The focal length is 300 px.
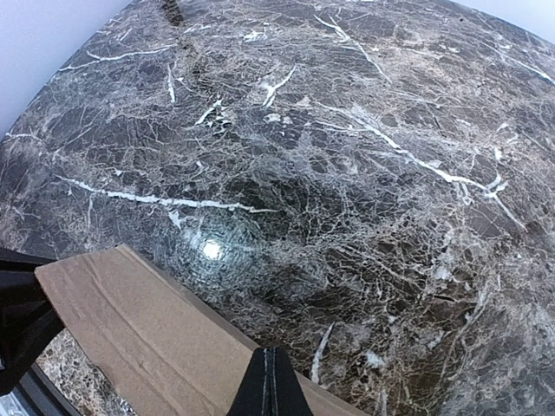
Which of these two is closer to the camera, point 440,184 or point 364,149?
point 440,184

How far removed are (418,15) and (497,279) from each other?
370 mm

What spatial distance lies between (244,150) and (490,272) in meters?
0.233

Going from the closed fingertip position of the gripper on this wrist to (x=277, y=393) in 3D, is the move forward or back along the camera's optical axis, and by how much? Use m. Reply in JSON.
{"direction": "back", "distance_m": 0.028}

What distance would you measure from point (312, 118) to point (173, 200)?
148 mm

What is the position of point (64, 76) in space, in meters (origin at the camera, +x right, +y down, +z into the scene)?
(-0.375, -0.242, 0.418)

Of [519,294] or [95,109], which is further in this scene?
[95,109]

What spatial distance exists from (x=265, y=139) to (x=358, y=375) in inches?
8.21

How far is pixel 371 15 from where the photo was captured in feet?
1.111

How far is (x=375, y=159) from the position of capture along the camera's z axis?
240 millimetres

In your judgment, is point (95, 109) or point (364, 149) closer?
point (364, 149)

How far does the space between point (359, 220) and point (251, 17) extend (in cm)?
34.0

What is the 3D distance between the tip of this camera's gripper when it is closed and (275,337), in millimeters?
107

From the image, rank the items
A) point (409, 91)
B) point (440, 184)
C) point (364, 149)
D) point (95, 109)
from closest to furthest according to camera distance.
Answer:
1. point (440, 184)
2. point (364, 149)
3. point (409, 91)
4. point (95, 109)

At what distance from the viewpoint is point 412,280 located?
0.635ft

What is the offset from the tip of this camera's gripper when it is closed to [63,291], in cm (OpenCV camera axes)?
(-8.7, -1.7, 0.8)

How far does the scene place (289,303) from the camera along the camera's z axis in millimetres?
202

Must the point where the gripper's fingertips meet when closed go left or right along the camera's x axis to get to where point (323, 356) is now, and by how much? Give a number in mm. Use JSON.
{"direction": "right", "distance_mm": 37}

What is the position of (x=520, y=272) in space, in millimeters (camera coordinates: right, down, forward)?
(202, 51, 176)

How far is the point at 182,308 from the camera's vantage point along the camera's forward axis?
0.380ft

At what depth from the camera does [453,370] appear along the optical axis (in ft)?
0.523

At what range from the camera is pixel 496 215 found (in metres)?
0.200

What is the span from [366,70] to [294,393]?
0.314m

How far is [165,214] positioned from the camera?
0.821 ft

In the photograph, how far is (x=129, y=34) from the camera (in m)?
0.429

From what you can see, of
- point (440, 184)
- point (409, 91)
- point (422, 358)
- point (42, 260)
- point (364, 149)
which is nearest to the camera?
point (42, 260)

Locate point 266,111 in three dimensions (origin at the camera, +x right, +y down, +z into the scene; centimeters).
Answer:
(-0.3, -9.6, 28.2)
